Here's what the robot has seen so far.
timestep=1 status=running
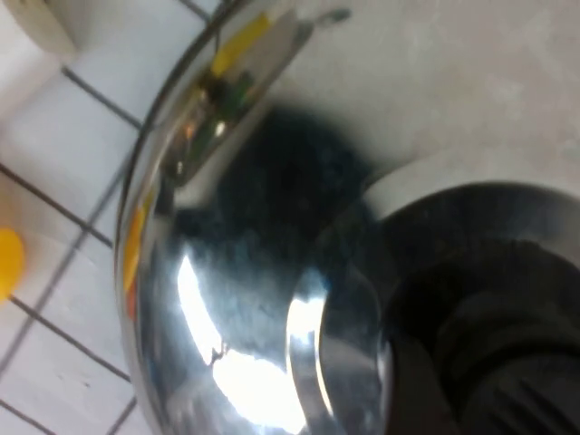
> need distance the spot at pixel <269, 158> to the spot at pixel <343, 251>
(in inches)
1.3
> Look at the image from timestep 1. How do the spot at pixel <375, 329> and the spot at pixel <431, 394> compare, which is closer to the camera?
spot at pixel <431, 394>
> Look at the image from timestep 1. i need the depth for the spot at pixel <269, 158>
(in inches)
5.9
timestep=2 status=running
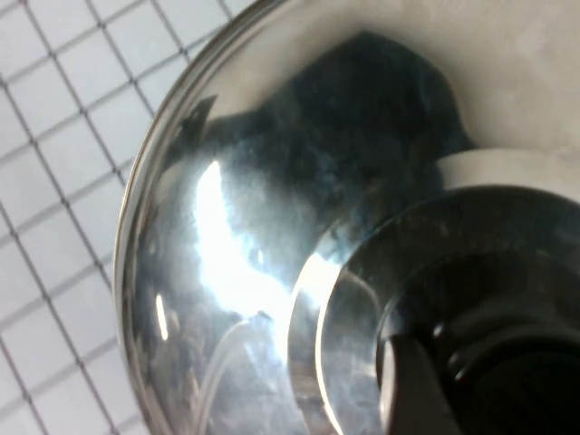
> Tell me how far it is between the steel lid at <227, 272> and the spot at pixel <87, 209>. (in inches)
9.8
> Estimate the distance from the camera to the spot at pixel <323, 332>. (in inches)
5.9
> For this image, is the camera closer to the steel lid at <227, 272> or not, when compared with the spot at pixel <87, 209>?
Yes
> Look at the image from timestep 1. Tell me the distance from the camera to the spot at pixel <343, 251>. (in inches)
5.8
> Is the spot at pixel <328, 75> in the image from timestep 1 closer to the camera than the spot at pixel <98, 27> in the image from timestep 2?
Yes
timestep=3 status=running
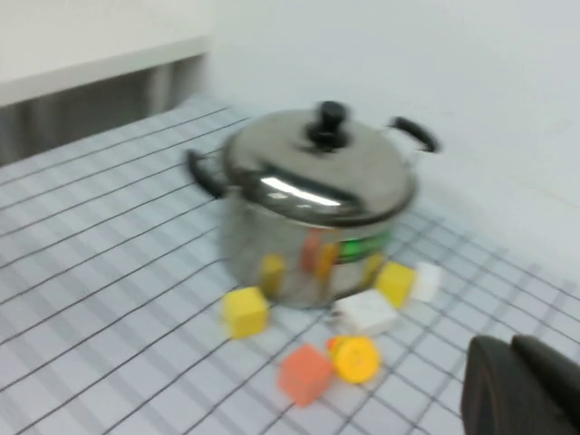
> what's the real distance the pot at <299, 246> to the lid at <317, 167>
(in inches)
3.2
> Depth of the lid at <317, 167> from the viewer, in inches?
21.6
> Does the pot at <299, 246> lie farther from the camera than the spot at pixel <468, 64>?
No
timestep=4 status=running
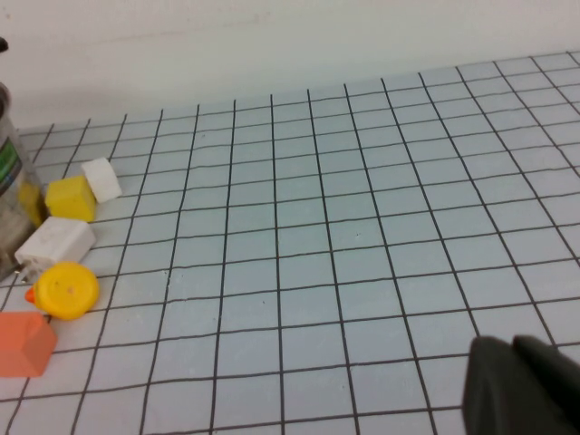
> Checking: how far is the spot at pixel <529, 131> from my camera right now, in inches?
23.6
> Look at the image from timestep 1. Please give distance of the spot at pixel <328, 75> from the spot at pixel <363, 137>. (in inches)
0.7
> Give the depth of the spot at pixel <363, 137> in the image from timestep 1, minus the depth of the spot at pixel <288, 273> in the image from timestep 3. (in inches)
-17.1
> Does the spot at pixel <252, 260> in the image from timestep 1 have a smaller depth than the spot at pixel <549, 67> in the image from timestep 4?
Yes
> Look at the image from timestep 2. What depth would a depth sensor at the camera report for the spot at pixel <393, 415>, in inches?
3.3
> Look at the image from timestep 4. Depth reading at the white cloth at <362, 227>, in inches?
20.1
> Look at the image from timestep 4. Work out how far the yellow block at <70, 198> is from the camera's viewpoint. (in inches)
21.2
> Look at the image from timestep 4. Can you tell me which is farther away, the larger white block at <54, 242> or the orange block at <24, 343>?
larger white block
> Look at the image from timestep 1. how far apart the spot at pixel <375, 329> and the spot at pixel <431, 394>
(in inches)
2.2
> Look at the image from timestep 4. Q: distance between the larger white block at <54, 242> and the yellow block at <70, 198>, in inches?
2.3
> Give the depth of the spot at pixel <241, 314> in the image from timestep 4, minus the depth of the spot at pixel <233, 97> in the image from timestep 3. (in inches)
-20.8
